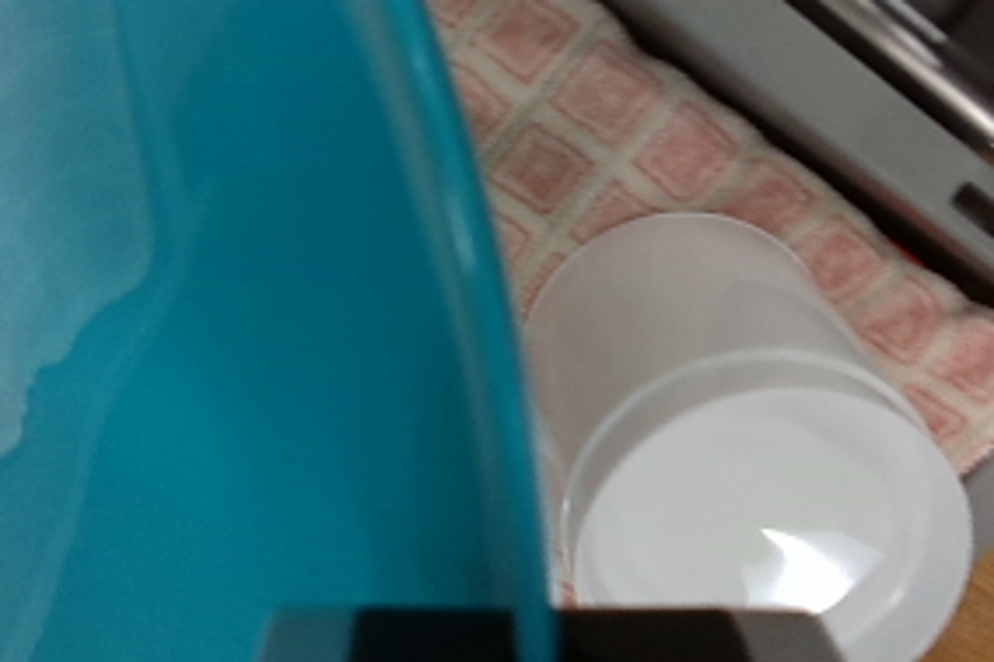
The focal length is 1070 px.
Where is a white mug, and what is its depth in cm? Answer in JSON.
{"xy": [757, 436], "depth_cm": 17.8}
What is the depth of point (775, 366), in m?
0.172
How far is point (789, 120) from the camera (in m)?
0.218
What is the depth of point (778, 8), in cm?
20.6
